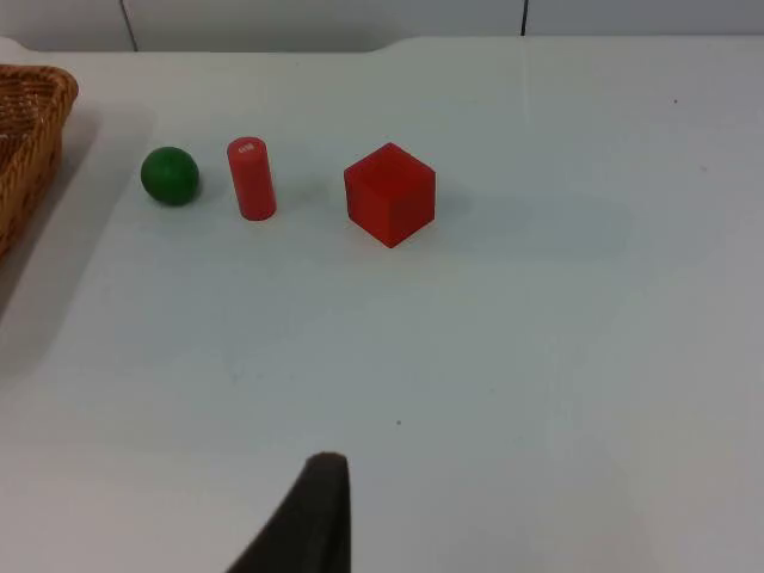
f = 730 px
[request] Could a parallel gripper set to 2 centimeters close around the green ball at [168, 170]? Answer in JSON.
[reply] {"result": false}
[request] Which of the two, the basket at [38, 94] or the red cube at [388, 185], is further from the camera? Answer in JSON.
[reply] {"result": "basket"}
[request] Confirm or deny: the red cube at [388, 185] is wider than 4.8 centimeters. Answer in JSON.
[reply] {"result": true}
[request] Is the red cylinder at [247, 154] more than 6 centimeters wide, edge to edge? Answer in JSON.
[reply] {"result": false}
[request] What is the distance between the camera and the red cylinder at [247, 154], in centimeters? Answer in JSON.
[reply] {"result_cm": 53.6}
